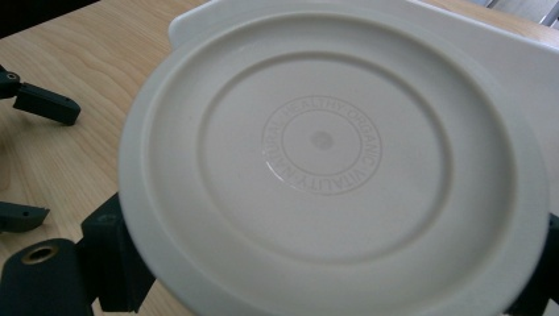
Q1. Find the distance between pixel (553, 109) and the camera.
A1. approx. 16.3 cm

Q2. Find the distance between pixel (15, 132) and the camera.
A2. approx. 24.4 cm

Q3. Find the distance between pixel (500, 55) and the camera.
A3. approx. 16.8 cm

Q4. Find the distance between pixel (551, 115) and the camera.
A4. approx. 16.4 cm

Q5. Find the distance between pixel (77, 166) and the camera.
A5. approx. 22.2 cm

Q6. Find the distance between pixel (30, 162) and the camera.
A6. approx. 22.5 cm

